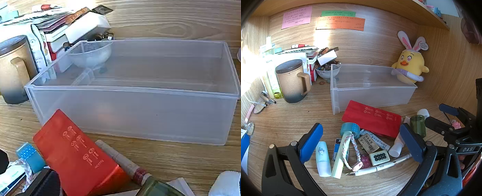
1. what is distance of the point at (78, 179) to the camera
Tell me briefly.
The point at (78, 179) sits 7 inches from the camera.
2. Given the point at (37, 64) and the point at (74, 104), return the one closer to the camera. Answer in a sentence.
Between the point at (37, 64) and the point at (74, 104), the one closer to the camera is the point at (74, 104).
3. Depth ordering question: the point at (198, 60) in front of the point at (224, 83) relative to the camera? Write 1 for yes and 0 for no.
0
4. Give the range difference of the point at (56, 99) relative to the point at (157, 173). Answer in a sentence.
The front-to-back separation from the point at (157, 173) back to the point at (56, 99) is 2 inches.
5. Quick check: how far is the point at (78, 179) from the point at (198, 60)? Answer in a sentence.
Going straight from the point at (78, 179) to the point at (198, 60) covers 10 inches.
